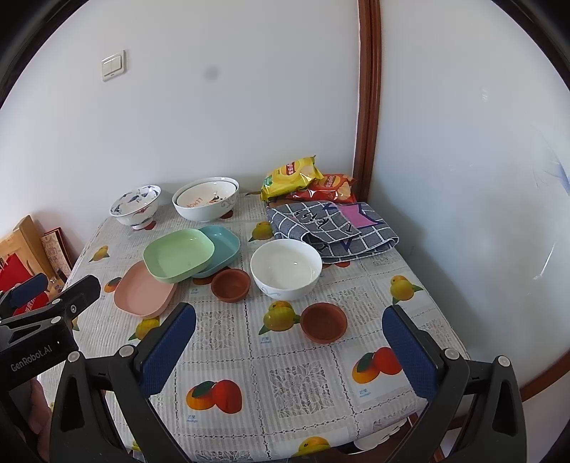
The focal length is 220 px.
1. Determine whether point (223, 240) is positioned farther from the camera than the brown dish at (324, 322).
Yes
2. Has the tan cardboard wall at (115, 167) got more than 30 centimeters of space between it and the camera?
Not in this picture
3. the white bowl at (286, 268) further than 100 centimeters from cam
No
